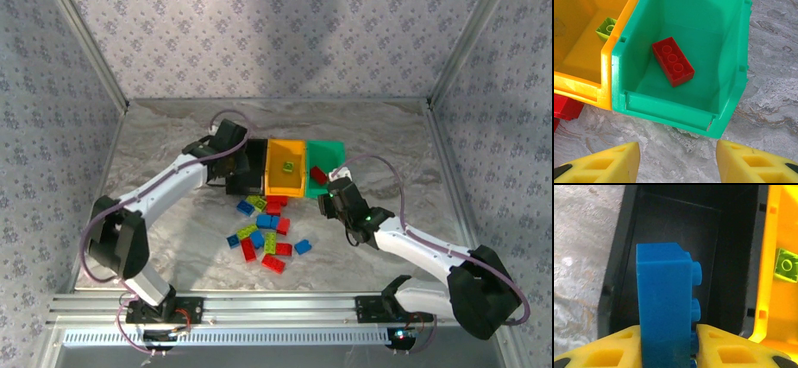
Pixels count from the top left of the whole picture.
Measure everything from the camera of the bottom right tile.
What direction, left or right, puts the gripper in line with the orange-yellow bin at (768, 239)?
right

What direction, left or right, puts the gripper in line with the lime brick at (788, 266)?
right

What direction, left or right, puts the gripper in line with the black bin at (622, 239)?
left

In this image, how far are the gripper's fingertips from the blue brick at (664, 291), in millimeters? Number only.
34

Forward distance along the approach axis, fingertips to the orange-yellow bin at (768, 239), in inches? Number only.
3.7

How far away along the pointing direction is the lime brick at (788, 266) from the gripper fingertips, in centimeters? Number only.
14.2

